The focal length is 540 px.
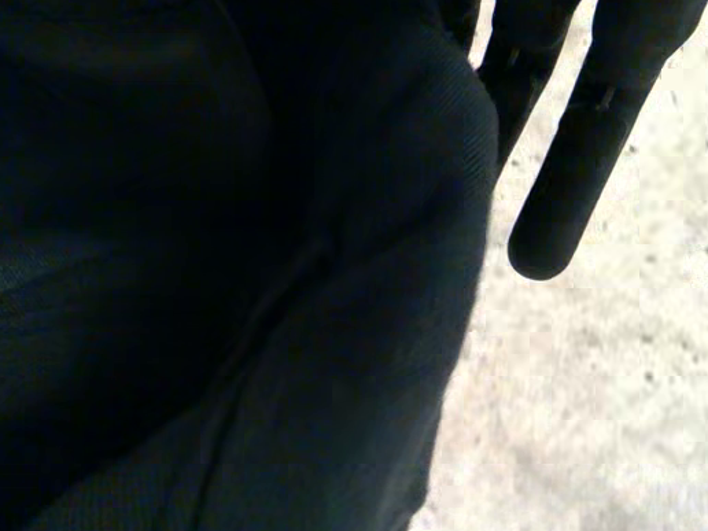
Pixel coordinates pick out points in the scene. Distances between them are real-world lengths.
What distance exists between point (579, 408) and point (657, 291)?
10.6 cm

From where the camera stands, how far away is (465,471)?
1.334 ft

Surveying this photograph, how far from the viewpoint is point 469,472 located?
0.406 m

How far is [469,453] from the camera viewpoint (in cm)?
40.8

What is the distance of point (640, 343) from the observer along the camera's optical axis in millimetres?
395

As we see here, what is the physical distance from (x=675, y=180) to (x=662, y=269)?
0.073 meters

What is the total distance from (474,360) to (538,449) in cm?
8.0

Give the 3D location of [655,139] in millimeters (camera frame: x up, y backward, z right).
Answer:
(101, -422, 241)

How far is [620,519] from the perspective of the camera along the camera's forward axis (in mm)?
376

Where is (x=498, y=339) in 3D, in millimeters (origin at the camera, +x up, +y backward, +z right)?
(-58, -420, 113)

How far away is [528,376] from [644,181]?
179 millimetres

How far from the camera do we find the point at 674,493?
371 mm

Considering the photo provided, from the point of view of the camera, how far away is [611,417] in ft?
1.279

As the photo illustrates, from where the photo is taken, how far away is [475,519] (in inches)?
15.68

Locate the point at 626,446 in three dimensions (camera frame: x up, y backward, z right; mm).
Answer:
(-131, -384, 197)

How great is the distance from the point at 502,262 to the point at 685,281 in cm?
13.5

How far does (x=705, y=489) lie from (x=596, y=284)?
15.9 centimetres

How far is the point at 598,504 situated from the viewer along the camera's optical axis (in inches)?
14.99
